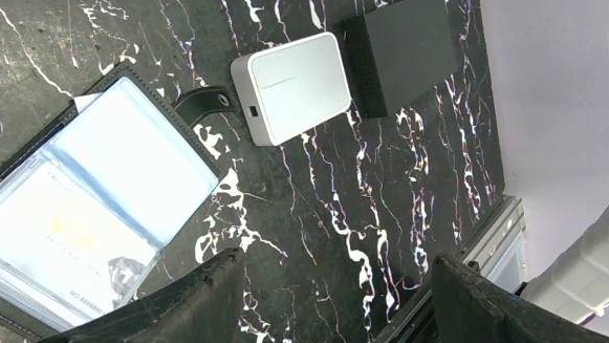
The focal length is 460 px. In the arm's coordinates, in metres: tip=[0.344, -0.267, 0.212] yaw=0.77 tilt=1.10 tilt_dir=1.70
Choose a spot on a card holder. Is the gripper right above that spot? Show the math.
Card holder: pixel (59, 172)
Going straight down, the gripper lands at: (101, 217)
Error right in the picture ≈ -0.022 m
Error up in the picture ≈ 0.027 m
Picture right, in the arm's axes = (cos(yaw), sin(yaw)) = (cos(0.77), sin(0.77)) = (0.718, 0.696)
Picture up, in the arm's axes = (-sin(yaw), cos(yaw)) = (-0.696, 0.718)
Move = error right × picture right + error up × picture up = -0.022 × (0.718, 0.696) + 0.027 × (-0.696, 0.718) = (-0.035, 0.004) m
Target = tip + move = (0.344, -0.267) + (-0.035, 0.004) = (0.309, -0.263) m
Length of the move = √((-0.035)² + 0.004²) = 0.035 m
Lined up (within 0.02 m)? 0.035 ≥ 0.02, so no
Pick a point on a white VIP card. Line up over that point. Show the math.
White VIP card: pixel (52, 235)
Going straight down, the gripper lands at: (101, 217)
Error right in the picture ≈ -0.027 m
Error up in the picture ≈ -0.007 m
Picture right, in the arm's axes = (cos(yaw), sin(yaw)) = (cos(0.77), sin(0.77)) = (0.718, 0.696)
Picture up, in the arm's axes = (-sin(yaw), cos(yaw)) = (-0.696, 0.718)
Move = error right × picture right + error up × picture up = -0.027 × (0.718, 0.696) + (-0.007) × (-0.696, 0.718) = (-0.015, -0.024) m
Target = tip + move = (0.344, -0.267) + (-0.015, -0.024) = (0.329, -0.291) m
Length of the move = √((-0.015)² + (-0.024)²) = 0.028 m
Lined up before moving (within 0.02 m)? 0.028 ≥ 0.02, so no
